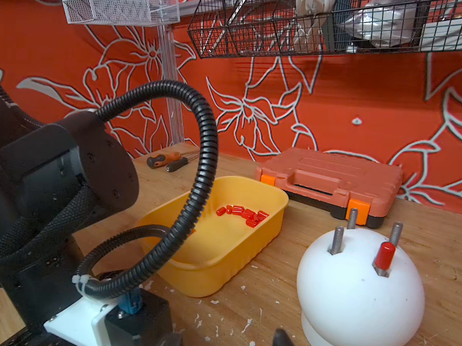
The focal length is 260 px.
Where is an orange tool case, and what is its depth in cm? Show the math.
Location: (337, 182)
Endpoints: (256, 169), (394, 199)
Apparent span = √((394 - 256)² + (199 - 169)²) = 141 px
True span ≈ 26.7 cm
Depth = focal length · true span / apparent span = 260 · 26.7 / 141 = 49.2 cm
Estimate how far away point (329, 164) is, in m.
0.584
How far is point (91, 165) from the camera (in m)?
0.172
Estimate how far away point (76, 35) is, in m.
0.684
